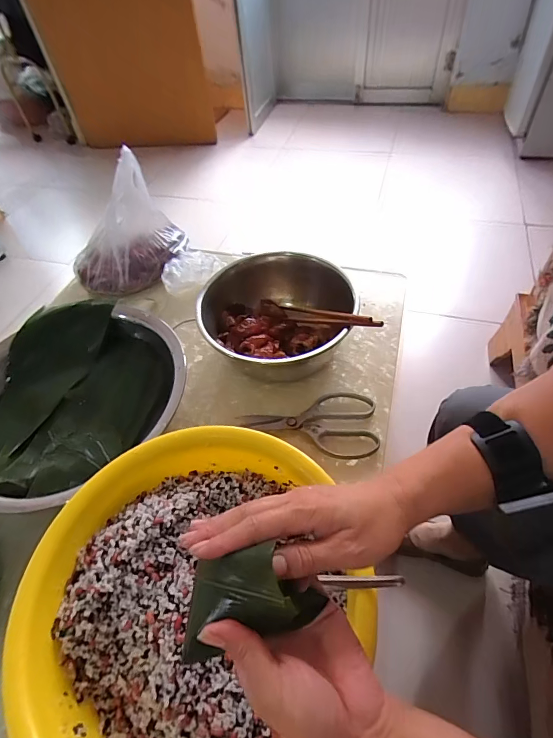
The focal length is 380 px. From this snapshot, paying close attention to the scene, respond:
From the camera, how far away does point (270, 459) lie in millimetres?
429

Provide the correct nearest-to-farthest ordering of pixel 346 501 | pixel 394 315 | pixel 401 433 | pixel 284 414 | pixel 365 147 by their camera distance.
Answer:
pixel 346 501 < pixel 284 414 < pixel 394 315 < pixel 401 433 < pixel 365 147

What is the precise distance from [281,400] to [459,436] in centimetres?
33.6

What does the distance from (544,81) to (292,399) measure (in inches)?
73.92

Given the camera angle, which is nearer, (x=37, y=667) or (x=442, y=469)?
(x=442, y=469)

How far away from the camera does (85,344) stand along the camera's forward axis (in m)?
0.626

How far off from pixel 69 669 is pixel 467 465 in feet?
1.286

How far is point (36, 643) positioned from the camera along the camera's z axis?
34.0cm

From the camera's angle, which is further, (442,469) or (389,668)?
(389,668)

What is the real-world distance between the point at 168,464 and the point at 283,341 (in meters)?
0.294

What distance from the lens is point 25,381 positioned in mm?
597

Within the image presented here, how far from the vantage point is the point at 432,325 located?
129.7cm

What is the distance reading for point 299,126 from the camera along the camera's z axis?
2.383 m

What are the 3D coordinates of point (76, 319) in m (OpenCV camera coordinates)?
(-0.330, -0.082, 0.632)

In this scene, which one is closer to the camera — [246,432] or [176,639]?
[176,639]

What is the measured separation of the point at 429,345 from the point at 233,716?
122.3 cm

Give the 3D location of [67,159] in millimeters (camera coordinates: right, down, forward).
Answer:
(-1268, -1268, 2320)

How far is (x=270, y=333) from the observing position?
0.645 m

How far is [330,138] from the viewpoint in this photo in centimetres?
227.7

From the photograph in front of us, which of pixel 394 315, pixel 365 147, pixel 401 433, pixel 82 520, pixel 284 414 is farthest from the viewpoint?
pixel 365 147

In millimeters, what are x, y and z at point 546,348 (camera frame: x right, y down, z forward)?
(545, -41, 775)

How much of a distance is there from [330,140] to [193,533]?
8.150 ft

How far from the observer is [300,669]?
235 mm
